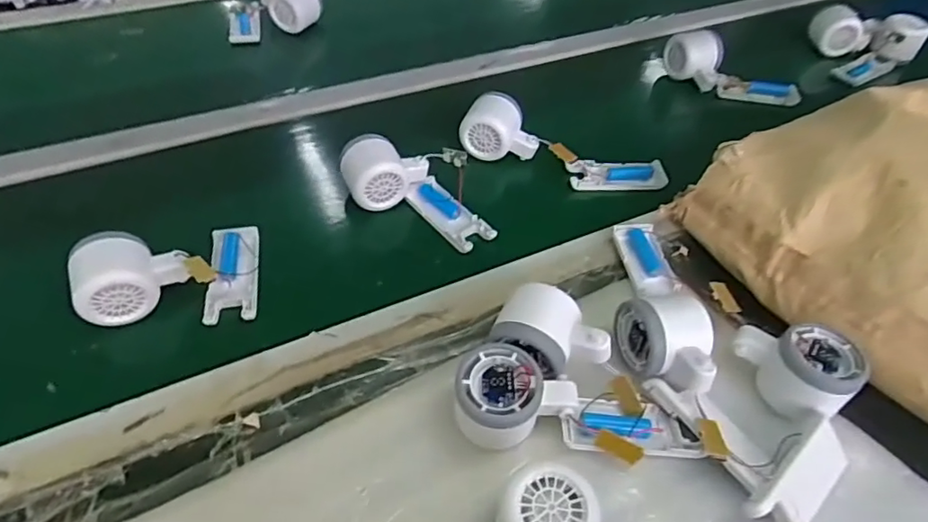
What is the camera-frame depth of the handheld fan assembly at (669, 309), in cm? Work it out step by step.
Opposite edges: (649, 223), (651, 378)
True size across the line of sight ≈ 12.7 cm
Size in pixels = √((651 − 649)² + (378 − 223)²) = 155 px
Focal length ≈ 570 px
Depth = focal length × true size ÷ size in pixels = 570 × 12.7 ÷ 155 = 46.7 cm
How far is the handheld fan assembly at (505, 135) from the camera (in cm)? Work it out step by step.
Opposite edges: (469, 107), (660, 189)
True size across the line of sight ≈ 22.2 cm
Size in pixels = √((660 − 469)² + (189 − 107)²) = 208 px
Depth = focal length × true size ÷ size in pixels = 570 × 22.2 ÷ 208 = 60.8 cm
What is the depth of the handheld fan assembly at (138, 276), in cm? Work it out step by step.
Opposite edges: (68, 281), (259, 273)
True size across the line of sight ≈ 15.8 cm
Size in pixels = √((259 − 68)² + (281 − 273)²) = 191 px
Depth = focal length × true size ÷ size in pixels = 570 × 15.8 ÷ 191 = 47.2 cm
